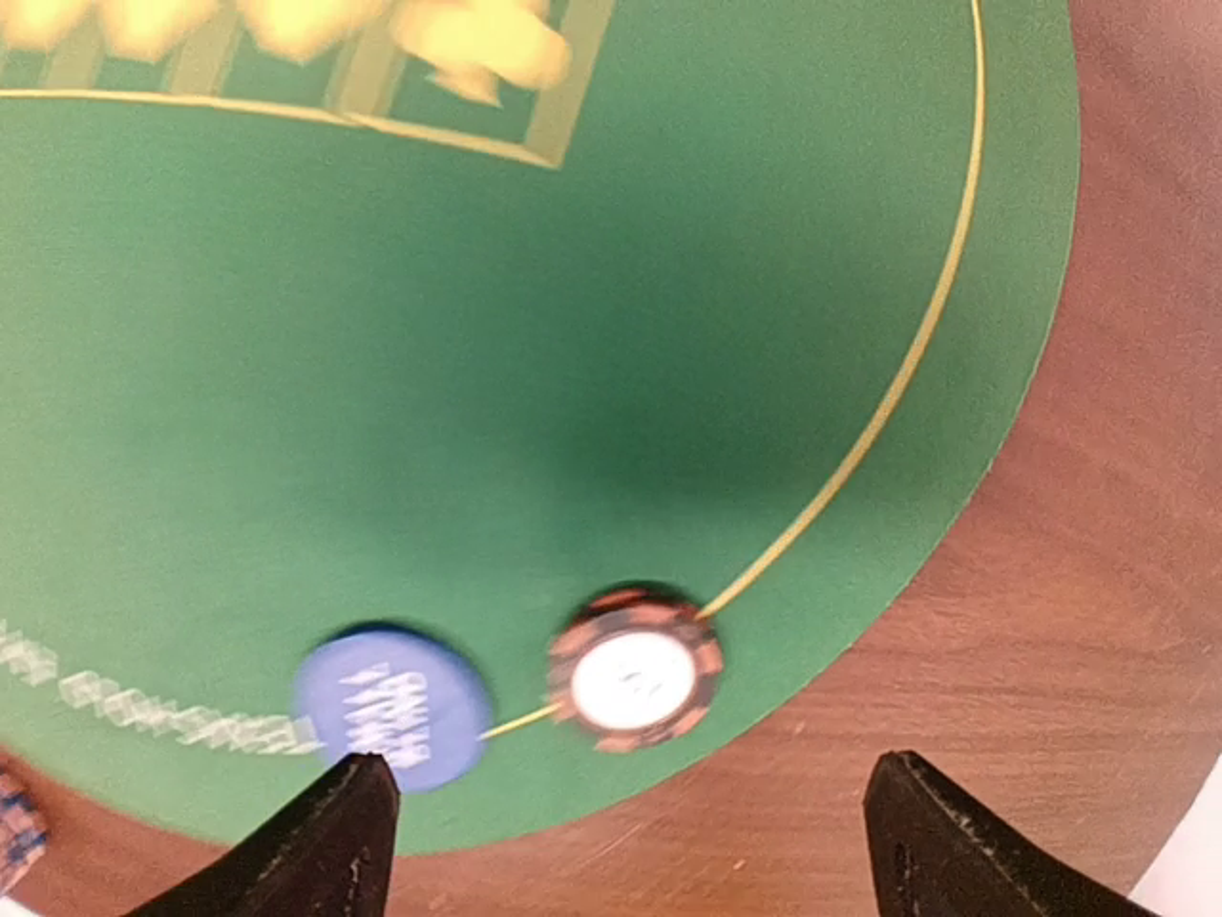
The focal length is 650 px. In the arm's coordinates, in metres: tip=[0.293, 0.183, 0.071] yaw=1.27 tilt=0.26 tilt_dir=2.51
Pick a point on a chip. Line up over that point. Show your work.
Chip: at (634, 669)
Where the gripper would land: (608, 650)
Error right in the image ≈ 0.006 m
Error up in the image ≈ -0.006 m
Image right, in the arm's axes = (cos(yaw), sin(yaw)) = (cos(1.27), sin(1.27)) = (0.296, 0.955)
Image up, in the arm's axes = (-sin(yaw), cos(yaw)) = (-0.955, 0.296)
Move = error right * image right + error up * image up = 0.006 * (0.296, 0.955) + (-0.006) * (-0.955, 0.296) = (0.008, 0.004) m
Goal = tip + move = (0.293, 0.183) + (0.008, 0.004) = (0.301, 0.187) m
Distance to move = sqrt(0.008^2 + 0.004^2) = 0.009 m
Already lined up (within 0.02 m)? 0.009 < 0.02, so yes
